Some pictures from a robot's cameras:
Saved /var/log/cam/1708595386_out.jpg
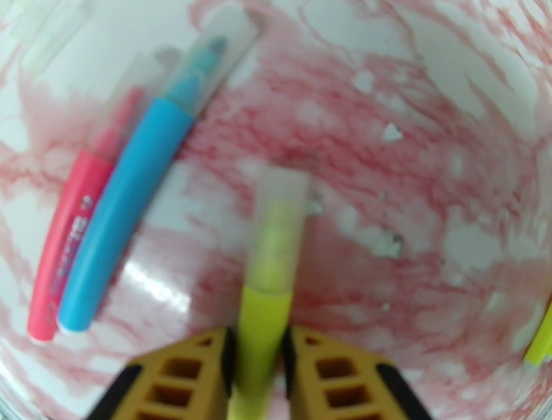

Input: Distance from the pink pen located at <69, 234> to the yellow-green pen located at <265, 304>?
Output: roughly 2.8 inches
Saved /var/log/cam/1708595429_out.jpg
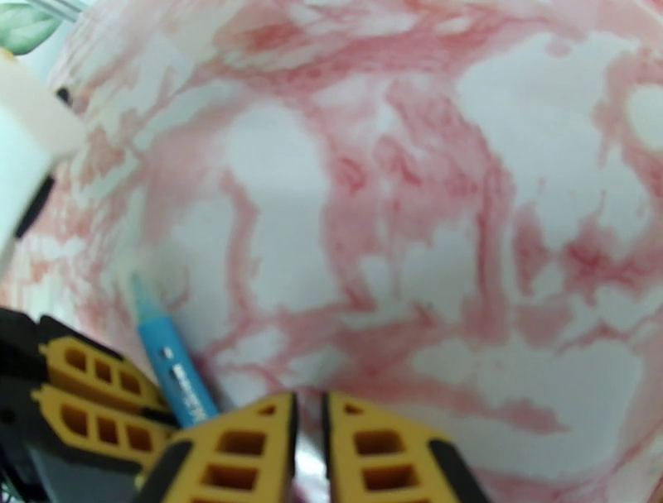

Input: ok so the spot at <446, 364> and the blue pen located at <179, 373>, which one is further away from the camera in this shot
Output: the blue pen located at <179, 373>
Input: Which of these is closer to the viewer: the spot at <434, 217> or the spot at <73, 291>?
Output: the spot at <434, 217>
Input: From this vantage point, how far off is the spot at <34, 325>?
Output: roughly 3.3 inches
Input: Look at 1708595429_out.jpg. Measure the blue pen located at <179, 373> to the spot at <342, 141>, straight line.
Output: roughly 3.8 inches
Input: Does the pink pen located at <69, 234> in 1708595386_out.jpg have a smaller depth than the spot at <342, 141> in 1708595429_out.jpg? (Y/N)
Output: Y
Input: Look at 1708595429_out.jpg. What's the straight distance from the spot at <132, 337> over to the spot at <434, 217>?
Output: roughly 5.4 inches
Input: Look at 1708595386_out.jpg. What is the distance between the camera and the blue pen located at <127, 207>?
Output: roughly 3.2 inches
